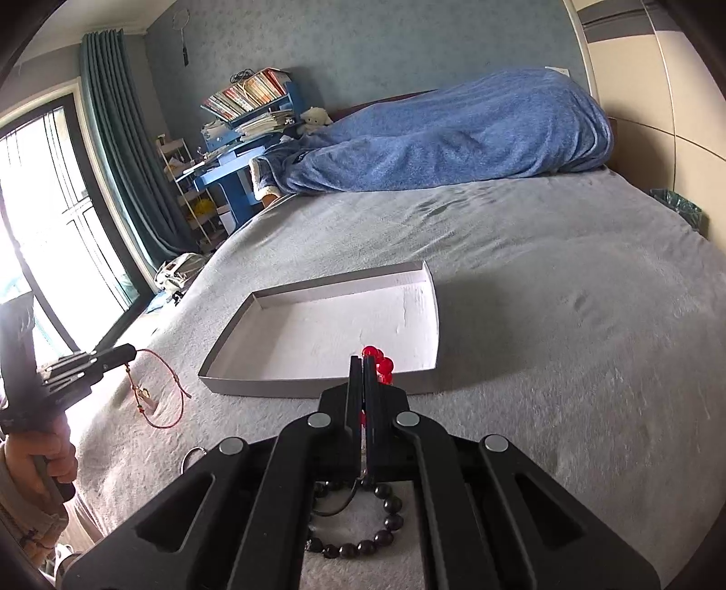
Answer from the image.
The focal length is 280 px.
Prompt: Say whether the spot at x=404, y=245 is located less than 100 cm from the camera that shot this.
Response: Yes.

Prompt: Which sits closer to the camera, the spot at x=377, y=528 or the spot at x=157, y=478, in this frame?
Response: The spot at x=377, y=528.

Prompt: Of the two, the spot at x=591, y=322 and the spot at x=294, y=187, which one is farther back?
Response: The spot at x=294, y=187.

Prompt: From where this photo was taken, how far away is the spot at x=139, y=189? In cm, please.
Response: Approx. 141.4 cm.

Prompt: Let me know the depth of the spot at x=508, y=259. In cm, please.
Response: Approx. 39.1 cm.

